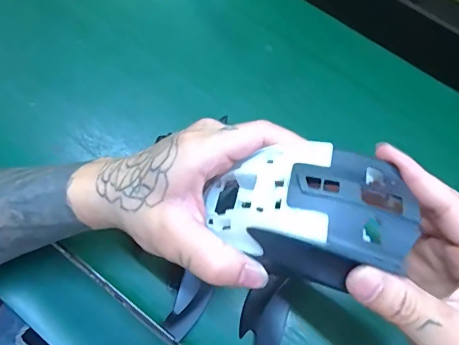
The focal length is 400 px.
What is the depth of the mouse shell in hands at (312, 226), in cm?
21.3
